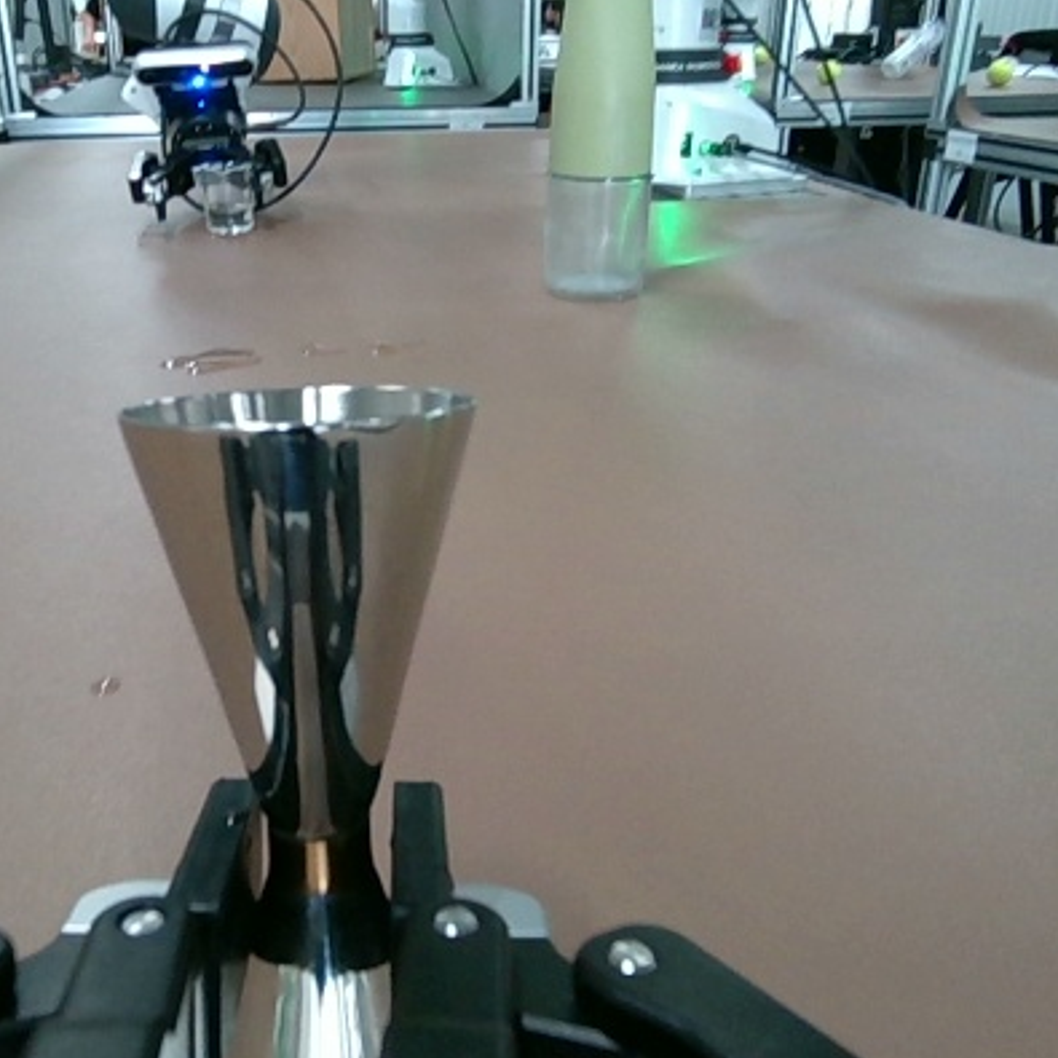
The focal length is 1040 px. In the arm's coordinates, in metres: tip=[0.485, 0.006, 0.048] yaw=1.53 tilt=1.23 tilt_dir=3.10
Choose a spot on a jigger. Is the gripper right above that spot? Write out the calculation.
Jigger: pixel (301, 504)
Spot straight below the gripper: below the image
Gap right in the image ≈ 0.004 m
Gap up in the image ≈ -0.021 m (measured in the arm's xy plane; from this camera angle, the point appears above the landing spot)
Image right, in the arm's axes = (cos(yaw), sin(yaw)) = (cos(1.53), sin(1.53)) = (0.041, 0.999)
Image up, in the arm's axes = (-sin(yaw), cos(yaw)) = (-0.999, 0.041)
Move = gap right × image right + gap up × image up = 0.004 × (0.041, 0.999) + (-0.021) × (-0.999, 0.041) = (0.021, 0.003) m
New position = tip + move = (0.485, 0.006) + (0.021, 0.003) = (0.506, 0.009) m
Length of the move = √(0.021² + 0.003²) = 0.021 m
Lined up (within 0.02 m)? 0.021 ≥ 0.02, so no
